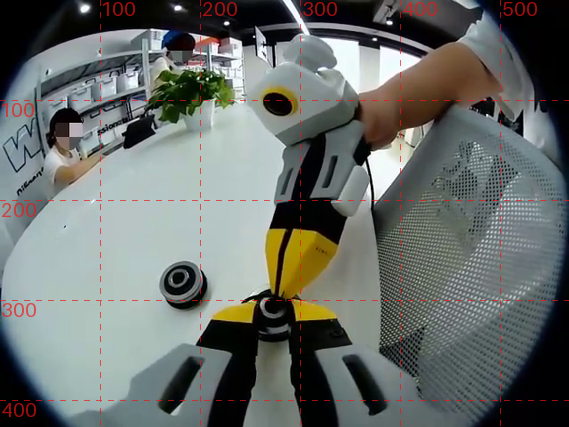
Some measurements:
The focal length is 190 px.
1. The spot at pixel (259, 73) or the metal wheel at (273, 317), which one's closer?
the metal wheel at (273, 317)
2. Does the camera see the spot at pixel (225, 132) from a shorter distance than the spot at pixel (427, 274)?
no
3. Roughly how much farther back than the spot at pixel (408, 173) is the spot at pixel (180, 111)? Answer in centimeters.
39.0 cm
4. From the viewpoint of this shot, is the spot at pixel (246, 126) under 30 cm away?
no
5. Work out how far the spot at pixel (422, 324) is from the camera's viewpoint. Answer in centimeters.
10.9 cm
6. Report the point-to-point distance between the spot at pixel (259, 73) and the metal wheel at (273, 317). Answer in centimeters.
562.1 cm
